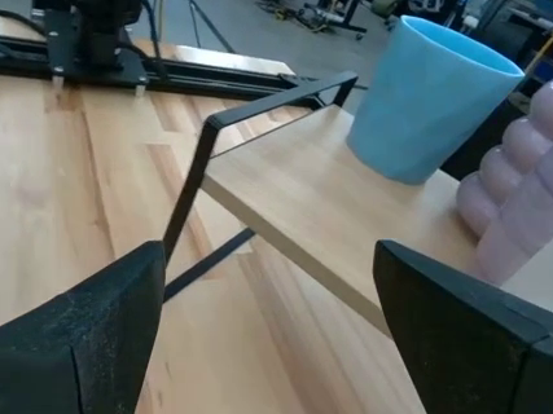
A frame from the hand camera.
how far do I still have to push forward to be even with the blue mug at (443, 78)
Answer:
173 mm
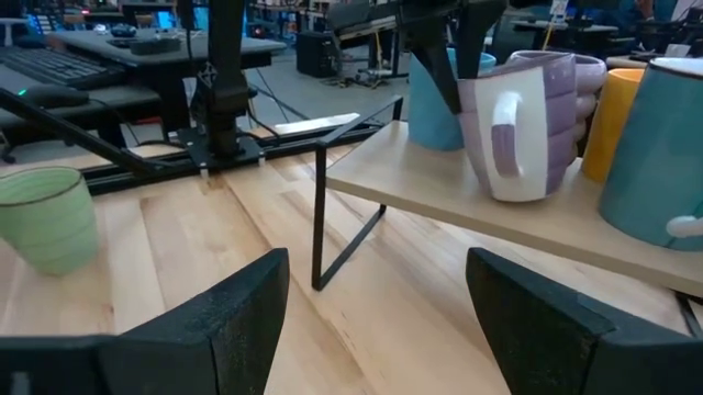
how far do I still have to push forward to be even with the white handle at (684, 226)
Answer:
127 mm
